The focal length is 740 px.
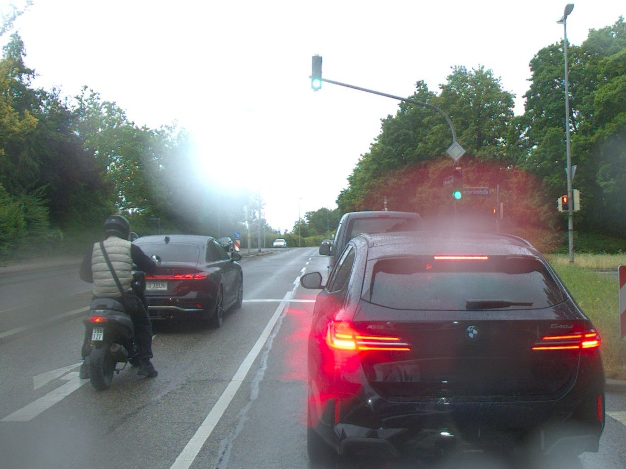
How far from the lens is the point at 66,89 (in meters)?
43.1

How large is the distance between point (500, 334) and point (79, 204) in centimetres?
4240

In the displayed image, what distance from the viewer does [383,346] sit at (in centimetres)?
413

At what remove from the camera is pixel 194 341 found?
35.3 ft

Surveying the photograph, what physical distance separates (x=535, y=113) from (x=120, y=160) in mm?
43401

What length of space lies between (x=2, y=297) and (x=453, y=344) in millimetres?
16604

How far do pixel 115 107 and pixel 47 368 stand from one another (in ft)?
223

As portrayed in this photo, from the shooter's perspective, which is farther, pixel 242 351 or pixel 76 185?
pixel 76 185

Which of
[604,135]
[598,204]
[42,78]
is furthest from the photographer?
[598,204]

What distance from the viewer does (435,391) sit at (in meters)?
4.13

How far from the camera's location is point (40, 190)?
37.8 meters

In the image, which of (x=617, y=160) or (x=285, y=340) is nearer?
(x=285, y=340)

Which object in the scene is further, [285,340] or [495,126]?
[495,126]

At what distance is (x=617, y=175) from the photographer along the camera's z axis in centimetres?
4301

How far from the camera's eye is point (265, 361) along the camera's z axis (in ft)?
29.2

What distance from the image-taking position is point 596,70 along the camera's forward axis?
47314mm

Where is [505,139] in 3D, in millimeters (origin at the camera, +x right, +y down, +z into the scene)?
(16053, -7577, 60655)

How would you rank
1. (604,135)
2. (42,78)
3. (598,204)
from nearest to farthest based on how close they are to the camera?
(42,78) < (604,135) < (598,204)

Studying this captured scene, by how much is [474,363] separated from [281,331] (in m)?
7.58

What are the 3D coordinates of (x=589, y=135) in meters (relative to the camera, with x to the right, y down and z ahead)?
(17.11, -5.82, 44.73)

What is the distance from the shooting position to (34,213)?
3685 cm

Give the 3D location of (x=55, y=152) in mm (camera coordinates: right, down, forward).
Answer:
(-13310, -4027, 39069)

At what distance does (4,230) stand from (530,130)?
3492 centimetres
